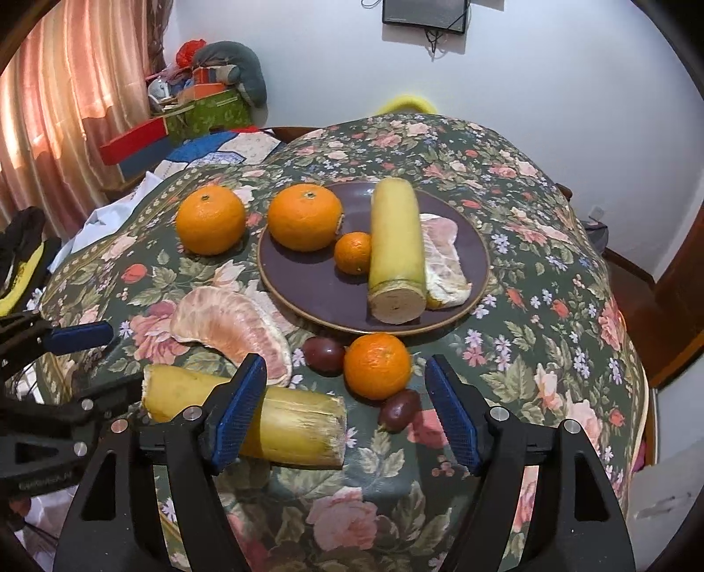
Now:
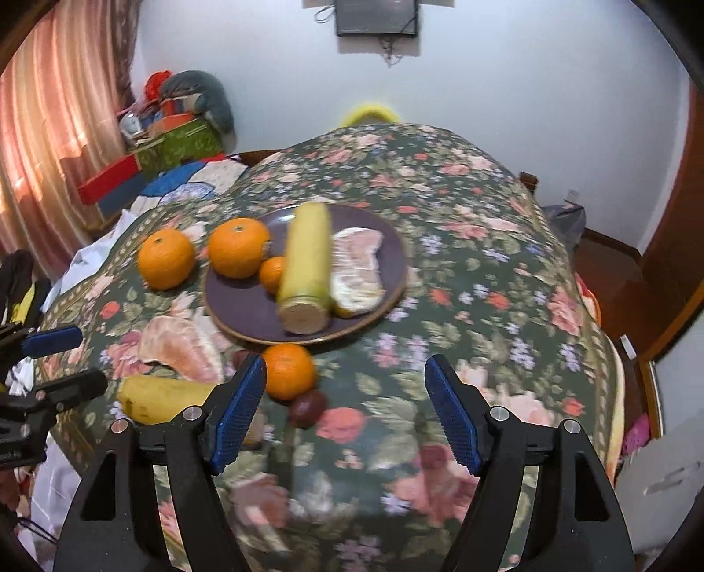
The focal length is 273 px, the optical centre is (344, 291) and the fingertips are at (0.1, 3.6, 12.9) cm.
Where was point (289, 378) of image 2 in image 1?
[386, 373]
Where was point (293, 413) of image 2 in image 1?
[385, 415]
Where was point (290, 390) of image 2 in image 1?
[386, 387]
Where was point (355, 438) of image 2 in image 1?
[444, 442]
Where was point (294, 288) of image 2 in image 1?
[391, 270]
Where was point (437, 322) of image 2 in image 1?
[516, 323]
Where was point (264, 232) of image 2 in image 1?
[338, 203]
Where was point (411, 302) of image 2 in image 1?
[491, 300]
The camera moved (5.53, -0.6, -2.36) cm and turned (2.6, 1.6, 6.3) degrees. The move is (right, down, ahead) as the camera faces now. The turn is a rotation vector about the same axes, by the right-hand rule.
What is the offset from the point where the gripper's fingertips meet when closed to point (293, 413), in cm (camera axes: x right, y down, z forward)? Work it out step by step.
Same point in image 1: (385, 415)
Lens distortion: too large to triangulate
Depth by eye ~ 14.8 cm
Right of the camera ~ -3.0 cm
Down from the camera ~ 7.2 cm
Offset = (right, down, depth) - fingertips = (-3.0, 7.2, 14.8) - (0.1, 3.6, 12.9) = (-3.1, 3.6, 1.9) cm
If I closed now, would that point be between the fingertips? no
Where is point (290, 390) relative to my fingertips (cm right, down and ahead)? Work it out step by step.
Same point in image 1: (386, 387)
Lens distortion: small
With the camera's turn undone = (386, 387) rotated by (-2.6, -1.6, -6.3) degrees = (390, 396)
Parallax in x = 390 - 290 = 100 px
Pixels from centre = 390 - 344 = 46 px
Depth = (focal length * move right - pixels from centre * move ahead) / parallax = (273 * 5.53 - 46 * (-2.36)) / 100 = (1509.69 - (-108.56)) / 100 = 1618.25 / 100 = 16.2 cm
Right of the camera ~ -3.4 cm
Down from the camera ~ 6.2 cm
Offset = (right, down, depth) - fingertips = (-3.4, 6.2, 16.2) - (0.1, 3.6, 12.9) = (-3.5, 2.6, 3.3) cm
If I closed now, would that point be between the fingertips? no
